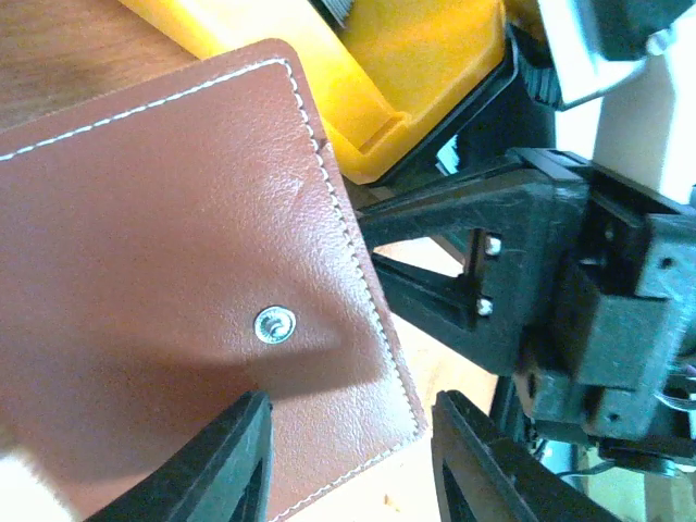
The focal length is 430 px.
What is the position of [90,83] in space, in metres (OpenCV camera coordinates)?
(-0.065, -0.046, 0.108)

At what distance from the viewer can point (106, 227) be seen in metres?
0.072

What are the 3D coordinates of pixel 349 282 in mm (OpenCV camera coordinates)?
(1, 4, 91)

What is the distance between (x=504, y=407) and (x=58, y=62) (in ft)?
1.368

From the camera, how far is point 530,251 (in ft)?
0.397

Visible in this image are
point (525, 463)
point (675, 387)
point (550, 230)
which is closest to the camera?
point (525, 463)

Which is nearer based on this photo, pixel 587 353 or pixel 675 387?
pixel 587 353

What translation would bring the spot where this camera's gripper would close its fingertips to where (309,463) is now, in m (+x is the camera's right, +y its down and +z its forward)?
(-0.009, 0.010, 0.000)

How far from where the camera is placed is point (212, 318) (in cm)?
8.2

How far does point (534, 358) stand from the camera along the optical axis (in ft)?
0.402

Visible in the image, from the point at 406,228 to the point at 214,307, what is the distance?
0.245 ft

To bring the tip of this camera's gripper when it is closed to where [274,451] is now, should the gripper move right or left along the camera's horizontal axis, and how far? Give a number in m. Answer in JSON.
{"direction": "left", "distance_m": 0.017}

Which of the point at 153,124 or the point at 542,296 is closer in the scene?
the point at 153,124

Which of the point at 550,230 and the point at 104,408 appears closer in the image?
the point at 104,408

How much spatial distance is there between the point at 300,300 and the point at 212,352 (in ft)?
0.066

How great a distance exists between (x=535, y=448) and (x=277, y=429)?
1.457 feet

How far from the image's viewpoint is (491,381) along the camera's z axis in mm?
375

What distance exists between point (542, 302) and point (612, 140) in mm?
58

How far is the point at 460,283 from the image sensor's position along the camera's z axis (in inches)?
6.28

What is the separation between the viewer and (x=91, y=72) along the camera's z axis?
0.108 m

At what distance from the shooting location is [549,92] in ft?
0.433

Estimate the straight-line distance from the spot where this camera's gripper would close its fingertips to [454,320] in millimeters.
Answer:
62

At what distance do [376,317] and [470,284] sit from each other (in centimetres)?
7.1

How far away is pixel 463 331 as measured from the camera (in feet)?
0.460

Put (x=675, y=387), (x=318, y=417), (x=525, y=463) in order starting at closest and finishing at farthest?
(x=525, y=463) → (x=318, y=417) → (x=675, y=387)

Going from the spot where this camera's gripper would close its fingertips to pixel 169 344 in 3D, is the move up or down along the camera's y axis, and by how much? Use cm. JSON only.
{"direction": "up", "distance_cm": 1.9}

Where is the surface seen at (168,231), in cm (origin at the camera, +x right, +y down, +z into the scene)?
(-3.2, -0.6, 7.6)
